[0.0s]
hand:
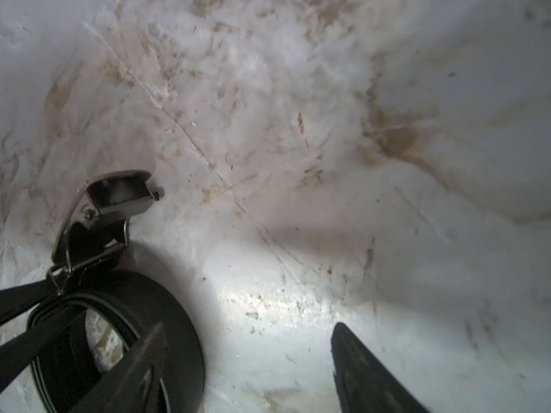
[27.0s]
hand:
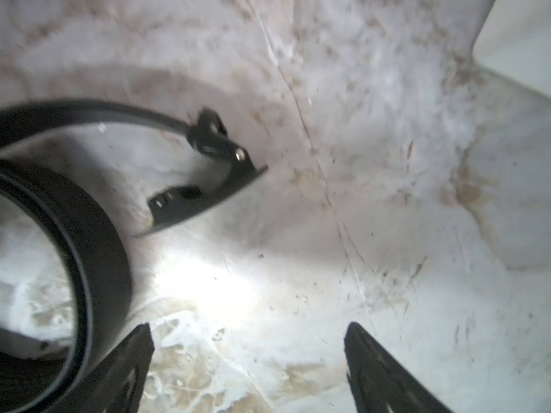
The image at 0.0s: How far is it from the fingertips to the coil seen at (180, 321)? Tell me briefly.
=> 2.8 inches in a straight line.
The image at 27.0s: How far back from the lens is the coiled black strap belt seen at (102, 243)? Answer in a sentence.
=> The coiled black strap belt seen at (102, 243) sits about 5.0 inches away.
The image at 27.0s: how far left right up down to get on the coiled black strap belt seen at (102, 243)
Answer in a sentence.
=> Jog 3.2 inches left and 0.6 inches up.
